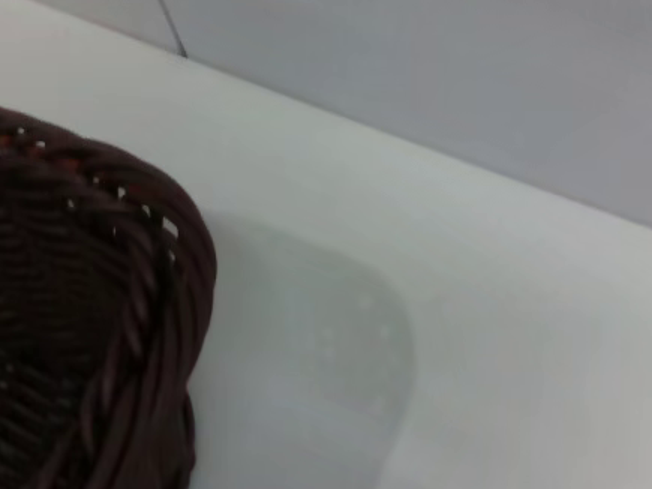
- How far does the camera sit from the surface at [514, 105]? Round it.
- Close to 32 cm.
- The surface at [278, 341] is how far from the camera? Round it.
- It's 36 cm away.
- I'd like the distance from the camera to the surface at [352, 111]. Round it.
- About 38 cm from the camera.
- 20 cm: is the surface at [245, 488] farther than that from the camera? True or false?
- true
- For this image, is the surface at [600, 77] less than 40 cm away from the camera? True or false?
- true
